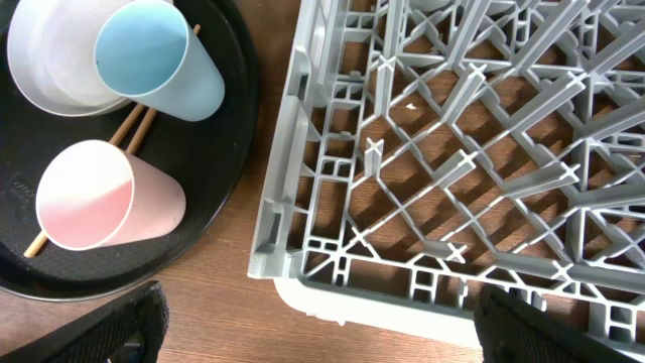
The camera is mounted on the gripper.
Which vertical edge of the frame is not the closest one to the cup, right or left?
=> right
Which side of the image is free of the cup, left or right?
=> right
